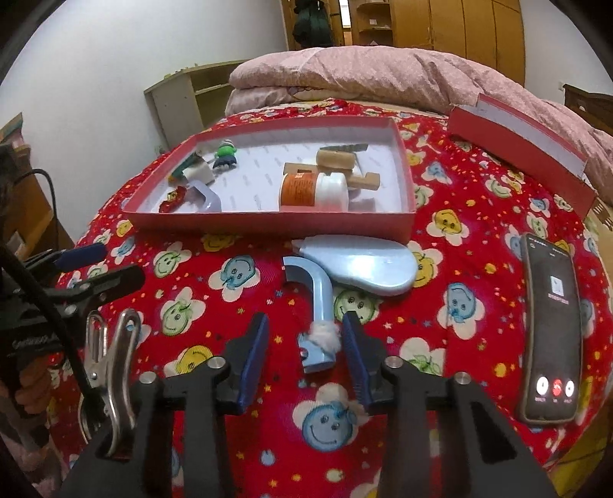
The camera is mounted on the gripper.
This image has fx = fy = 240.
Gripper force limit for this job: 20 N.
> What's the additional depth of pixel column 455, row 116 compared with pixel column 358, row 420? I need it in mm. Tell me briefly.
Pixel column 455, row 116 sits 167 mm further back.
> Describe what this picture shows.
A black gripper reaches towards a pale blue hook-shaped object on a red cloth printed with smiling flowers, with an open box of small items behind it and a phone to the right.
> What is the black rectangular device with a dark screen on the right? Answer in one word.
Phone
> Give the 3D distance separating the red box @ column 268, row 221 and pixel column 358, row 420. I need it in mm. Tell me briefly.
Just about 135 mm.
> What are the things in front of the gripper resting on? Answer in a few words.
A red flower-print cloth
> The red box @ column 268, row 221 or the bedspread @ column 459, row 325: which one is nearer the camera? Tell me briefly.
The bedspread is closer to the camera.
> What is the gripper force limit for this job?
The gripper force limit is 20 N.
